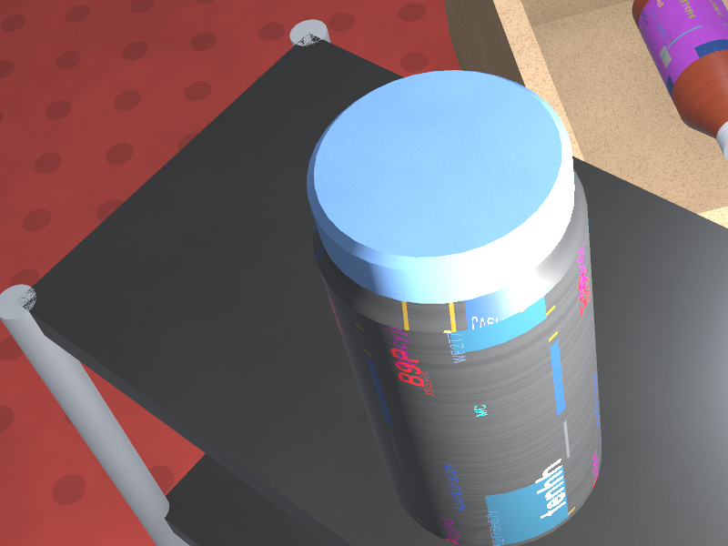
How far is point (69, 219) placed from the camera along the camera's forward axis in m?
0.916

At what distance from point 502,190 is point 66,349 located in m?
0.225

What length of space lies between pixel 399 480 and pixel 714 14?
594 mm

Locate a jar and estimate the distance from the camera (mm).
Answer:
(464,299), 263 mm

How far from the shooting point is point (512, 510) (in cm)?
33.2

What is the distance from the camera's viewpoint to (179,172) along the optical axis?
1.524ft

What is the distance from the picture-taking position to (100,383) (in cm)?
82.3

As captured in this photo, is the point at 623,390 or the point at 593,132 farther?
the point at 593,132

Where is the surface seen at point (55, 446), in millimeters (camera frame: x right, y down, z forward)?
(-192, 108, 799)

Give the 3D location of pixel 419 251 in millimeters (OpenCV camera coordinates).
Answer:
(11, -4, 256)

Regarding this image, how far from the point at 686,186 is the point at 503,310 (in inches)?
23.50

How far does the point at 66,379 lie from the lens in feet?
1.538

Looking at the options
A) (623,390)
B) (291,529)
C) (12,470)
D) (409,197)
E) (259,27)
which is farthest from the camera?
(259,27)

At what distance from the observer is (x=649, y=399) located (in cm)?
37.5

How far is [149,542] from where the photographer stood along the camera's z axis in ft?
2.450

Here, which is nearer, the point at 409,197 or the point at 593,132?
the point at 409,197

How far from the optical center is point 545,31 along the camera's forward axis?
0.942 metres

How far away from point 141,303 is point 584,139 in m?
0.505
